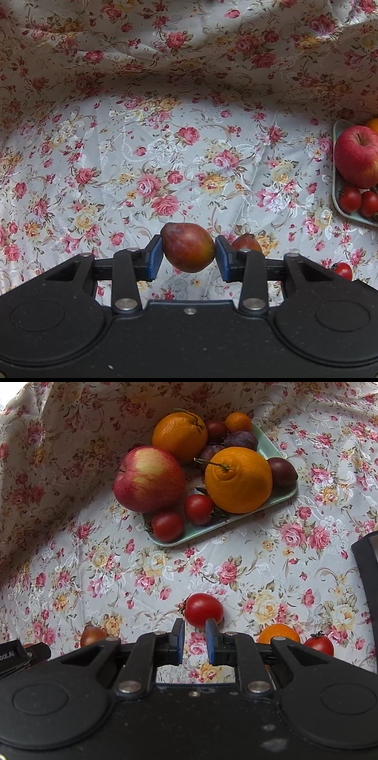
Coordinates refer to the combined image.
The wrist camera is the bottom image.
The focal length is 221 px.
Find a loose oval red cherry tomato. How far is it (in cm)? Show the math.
Position in the image: (202, 609)
Edges: (183, 616), (221, 603)
Size in pixels = √((221 - 183)² + (616 - 603)²) = 40 px
Physical size ≈ 3.6 cm
Distance from the camera = focal length × physical size / size in pixels = 221 × 3.6 / 40 = 19.9 cm
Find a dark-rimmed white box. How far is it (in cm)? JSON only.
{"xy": [366, 565], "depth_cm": 17.0}
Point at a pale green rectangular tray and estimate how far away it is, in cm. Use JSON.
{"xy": [198, 529], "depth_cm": 23.4}
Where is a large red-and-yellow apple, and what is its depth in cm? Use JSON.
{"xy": [148, 479], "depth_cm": 18.6}
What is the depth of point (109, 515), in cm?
26.8
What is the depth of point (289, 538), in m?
0.214
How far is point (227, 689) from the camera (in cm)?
5.6
